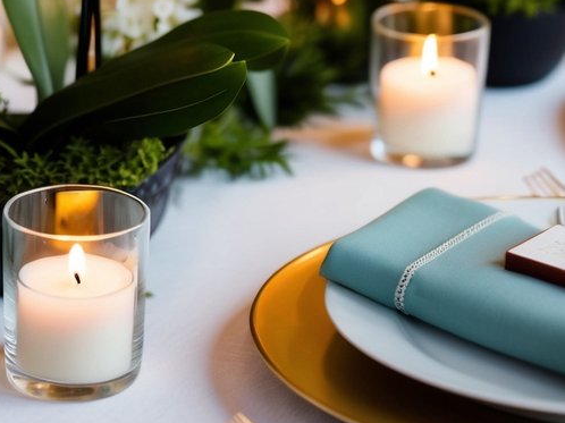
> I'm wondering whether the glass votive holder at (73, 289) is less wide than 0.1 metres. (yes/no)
Yes.
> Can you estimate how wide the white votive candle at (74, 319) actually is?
~0.05 metres.
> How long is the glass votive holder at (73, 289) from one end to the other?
~0.10 metres.
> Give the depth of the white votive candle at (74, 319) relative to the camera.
~1.25 metres.
